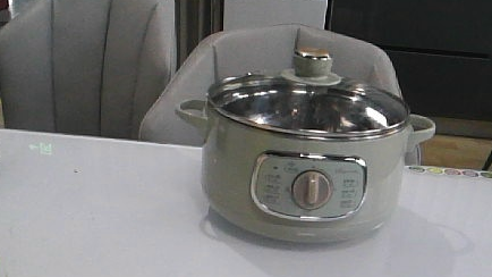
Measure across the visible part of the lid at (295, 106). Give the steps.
Real size ≈ 22.9 cm
Edges: (211, 105), (408, 109)
Size in the image = √((408 - 211)² + (109 - 105)²) = 197 px
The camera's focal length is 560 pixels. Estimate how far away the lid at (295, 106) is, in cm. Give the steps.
Depth = focal length · real size / size in the image = 560 · 22.9 / 197 = 65.1 cm
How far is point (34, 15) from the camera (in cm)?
144.6
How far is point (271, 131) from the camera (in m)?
0.560
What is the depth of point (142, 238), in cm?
62.2
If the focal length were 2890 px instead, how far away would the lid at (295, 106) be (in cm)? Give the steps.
Depth = focal length · real size / size in the image = 2890 · 22.9 / 197 = 335.9 cm
